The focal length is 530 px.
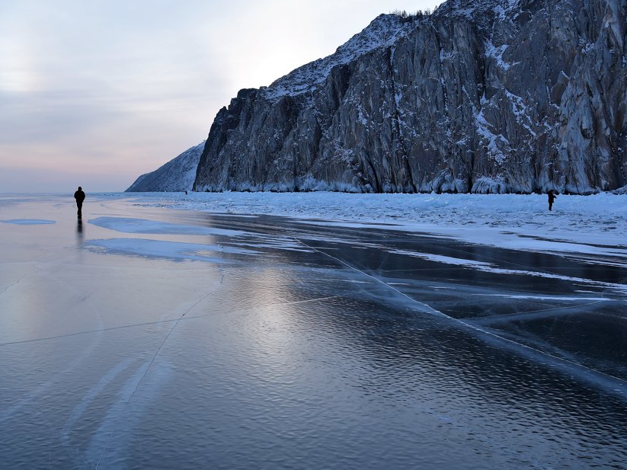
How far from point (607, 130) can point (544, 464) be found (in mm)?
58278

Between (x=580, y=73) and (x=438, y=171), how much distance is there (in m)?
21.5

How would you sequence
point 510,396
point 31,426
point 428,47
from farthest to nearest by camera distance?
1. point 428,47
2. point 510,396
3. point 31,426

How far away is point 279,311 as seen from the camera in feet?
23.2

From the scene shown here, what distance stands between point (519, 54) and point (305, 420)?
6899 cm

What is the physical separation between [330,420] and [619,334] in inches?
168

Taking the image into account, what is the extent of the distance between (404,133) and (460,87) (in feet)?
37.2

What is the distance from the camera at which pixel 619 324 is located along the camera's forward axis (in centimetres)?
666

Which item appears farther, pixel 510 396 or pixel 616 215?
pixel 616 215

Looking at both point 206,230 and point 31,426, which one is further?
point 206,230

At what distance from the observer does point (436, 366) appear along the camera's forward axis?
494cm

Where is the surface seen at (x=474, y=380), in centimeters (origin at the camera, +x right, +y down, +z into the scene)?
(138, 125, 457)

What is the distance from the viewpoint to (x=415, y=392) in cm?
425

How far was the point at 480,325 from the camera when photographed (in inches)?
256

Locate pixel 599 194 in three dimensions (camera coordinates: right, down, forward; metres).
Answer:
(24.80, -3.49, 46.54)

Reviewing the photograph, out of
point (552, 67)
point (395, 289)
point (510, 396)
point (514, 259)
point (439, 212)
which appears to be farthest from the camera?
point (552, 67)

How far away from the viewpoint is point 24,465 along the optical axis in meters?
3.03

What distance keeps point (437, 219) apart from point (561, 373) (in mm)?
23069

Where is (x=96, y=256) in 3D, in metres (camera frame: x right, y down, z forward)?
(-5.02, 0.50, 12.17)

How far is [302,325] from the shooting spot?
6.38 m

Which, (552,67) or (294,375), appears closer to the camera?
(294,375)

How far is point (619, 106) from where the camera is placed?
2083 inches

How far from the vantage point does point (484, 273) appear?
1063cm
